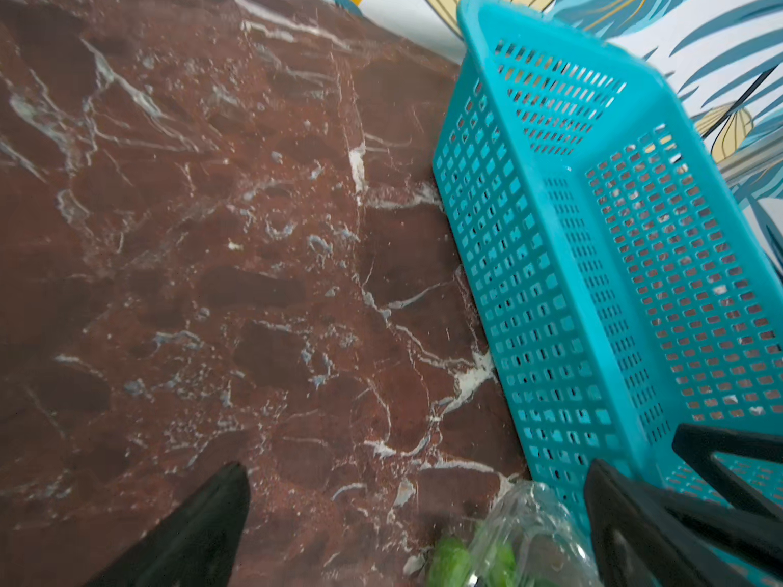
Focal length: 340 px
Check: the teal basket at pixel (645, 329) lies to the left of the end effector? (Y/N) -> N
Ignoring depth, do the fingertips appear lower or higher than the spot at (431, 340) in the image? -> lower
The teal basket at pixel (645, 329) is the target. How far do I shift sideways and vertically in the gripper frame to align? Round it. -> right by 23 cm, down by 11 cm
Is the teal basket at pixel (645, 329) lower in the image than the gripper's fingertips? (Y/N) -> N
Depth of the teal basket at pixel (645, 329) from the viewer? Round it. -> 34 cm
